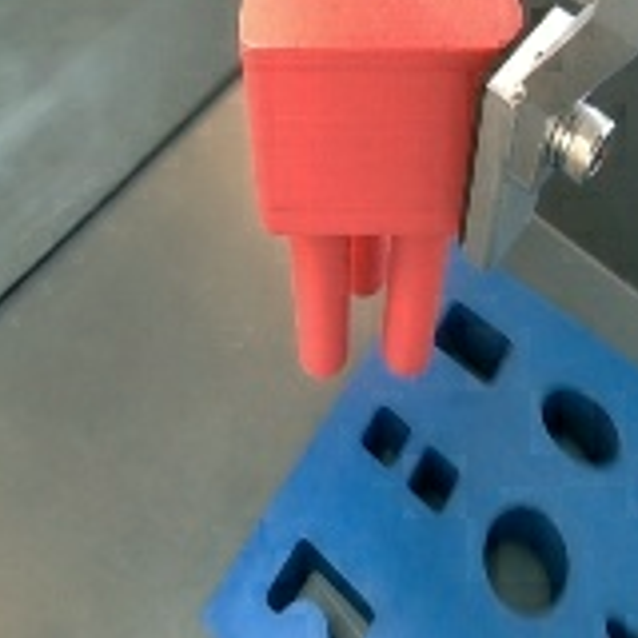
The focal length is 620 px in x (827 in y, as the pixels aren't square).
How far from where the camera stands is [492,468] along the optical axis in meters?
0.34

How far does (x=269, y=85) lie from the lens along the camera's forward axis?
0.369 ft

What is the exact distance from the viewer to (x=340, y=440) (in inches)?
14.13

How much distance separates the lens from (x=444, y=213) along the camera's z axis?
129mm

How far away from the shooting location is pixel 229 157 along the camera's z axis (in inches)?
20.62

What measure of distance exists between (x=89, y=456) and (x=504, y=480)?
27.1 cm

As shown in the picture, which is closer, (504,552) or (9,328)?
(504,552)

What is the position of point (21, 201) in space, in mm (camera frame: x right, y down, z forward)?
(-246, -74, 527)

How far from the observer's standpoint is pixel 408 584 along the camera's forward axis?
0.32 meters

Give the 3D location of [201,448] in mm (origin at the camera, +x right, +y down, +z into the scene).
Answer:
(-77, 64, 422)

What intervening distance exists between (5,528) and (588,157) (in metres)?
0.42

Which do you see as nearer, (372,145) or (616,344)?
(372,145)

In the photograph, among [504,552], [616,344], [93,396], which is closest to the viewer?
[504,552]

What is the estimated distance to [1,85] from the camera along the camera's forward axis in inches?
22.33

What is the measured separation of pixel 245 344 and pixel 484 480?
0.616ft

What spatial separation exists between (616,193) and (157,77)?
0.39 meters

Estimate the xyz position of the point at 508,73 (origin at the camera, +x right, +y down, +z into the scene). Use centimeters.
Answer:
(3.3, -3.2, 10.3)

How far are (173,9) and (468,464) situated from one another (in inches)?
16.97

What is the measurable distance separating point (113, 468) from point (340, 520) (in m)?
0.17

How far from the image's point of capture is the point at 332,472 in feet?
1.16

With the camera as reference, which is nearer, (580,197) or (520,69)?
(520,69)

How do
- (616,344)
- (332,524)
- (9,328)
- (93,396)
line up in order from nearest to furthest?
1. (332,524)
2. (616,344)
3. (93,396)
4. (9,328)

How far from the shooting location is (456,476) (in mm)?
350
